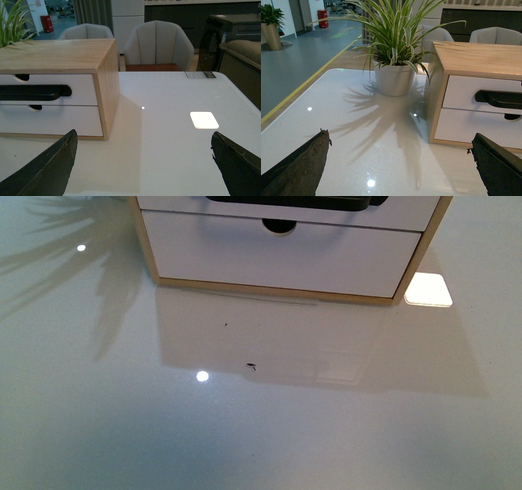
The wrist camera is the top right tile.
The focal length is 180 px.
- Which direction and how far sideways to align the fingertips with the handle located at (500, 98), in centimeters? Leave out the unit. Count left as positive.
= -23.1
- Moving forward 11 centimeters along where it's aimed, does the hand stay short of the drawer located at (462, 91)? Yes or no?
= Yes.
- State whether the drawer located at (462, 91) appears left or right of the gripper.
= right
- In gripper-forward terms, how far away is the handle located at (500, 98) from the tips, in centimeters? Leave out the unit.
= 23.1
